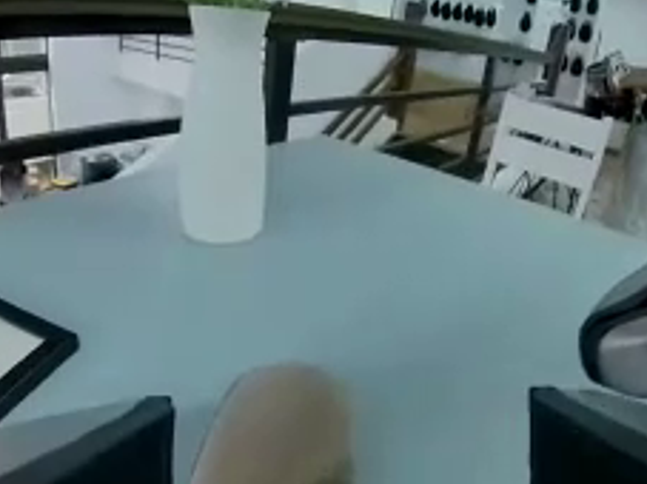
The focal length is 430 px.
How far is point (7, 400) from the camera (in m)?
0.210
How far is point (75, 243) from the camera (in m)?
0.394
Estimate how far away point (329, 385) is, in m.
0.235
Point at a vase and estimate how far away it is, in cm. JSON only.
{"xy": [220, 126], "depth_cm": 40.9}
